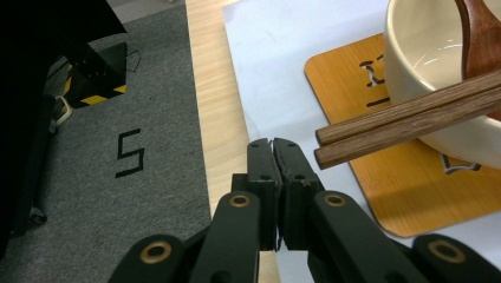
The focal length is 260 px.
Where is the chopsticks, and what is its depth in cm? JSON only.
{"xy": [408, 118], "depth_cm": 8.8}
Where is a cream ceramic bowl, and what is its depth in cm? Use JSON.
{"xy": [437, 76], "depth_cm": 15.8}
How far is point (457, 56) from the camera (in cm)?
16.3
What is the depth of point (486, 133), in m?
0.093
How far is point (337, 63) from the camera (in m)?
0.195
